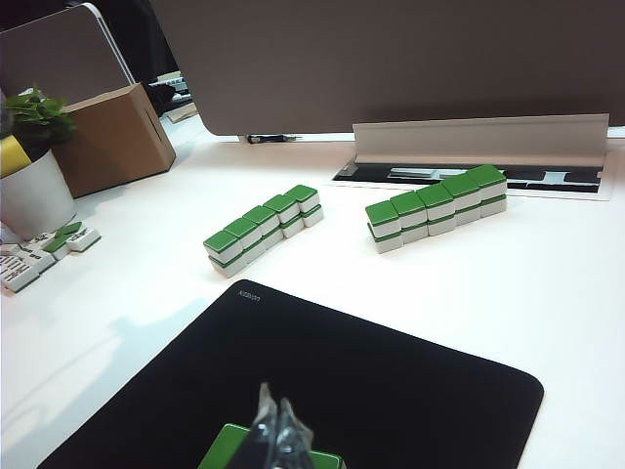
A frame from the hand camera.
(1) need distance the black mat seen at <322, 376> to pixel <78, 185>
Answer in cm.
Solution: 80.1
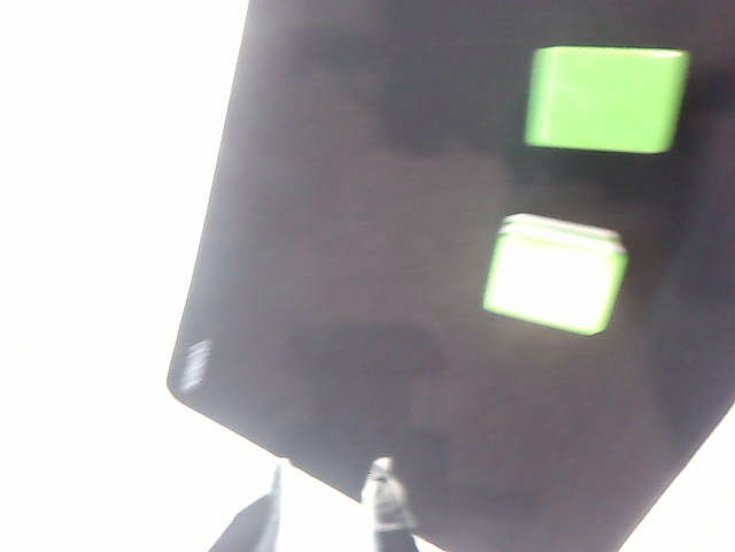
(2) need distance pixel <632, 116> to the worktop seen at <105, 229>
Answer in cm.
Solution: 29.5
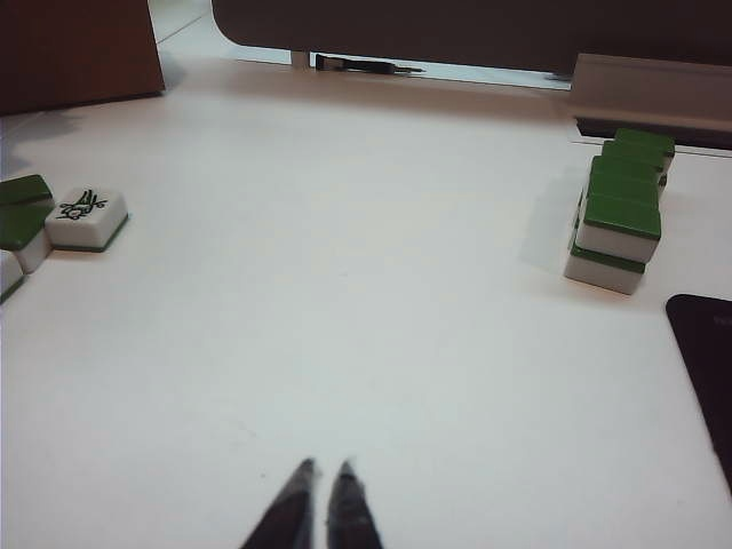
(3) need distance pixel <156, 127> to the mahjong wall seen at <618, 211>
Answer in cm.
Solution: 40.3
